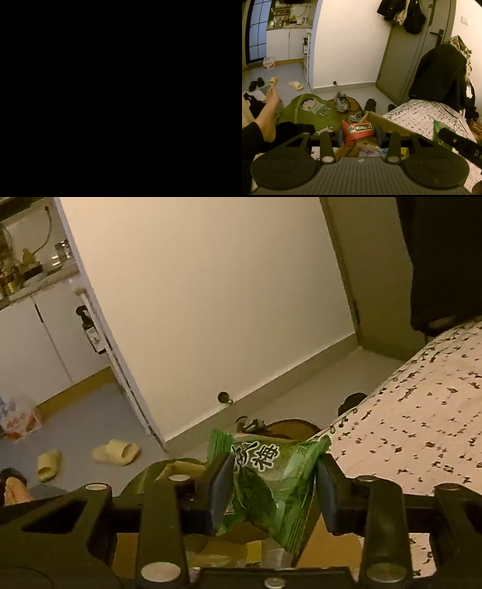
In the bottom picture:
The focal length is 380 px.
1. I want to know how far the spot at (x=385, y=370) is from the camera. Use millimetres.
1382 millimetres.
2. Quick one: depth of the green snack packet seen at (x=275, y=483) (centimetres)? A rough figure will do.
13 centimetres.
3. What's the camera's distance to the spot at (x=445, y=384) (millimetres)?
394 millimetres.
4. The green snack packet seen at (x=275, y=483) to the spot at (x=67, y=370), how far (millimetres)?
2414 millimetres.
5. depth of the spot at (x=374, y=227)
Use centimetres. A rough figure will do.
120 centimetres.
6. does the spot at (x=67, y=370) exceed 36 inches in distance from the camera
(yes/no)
Yes.
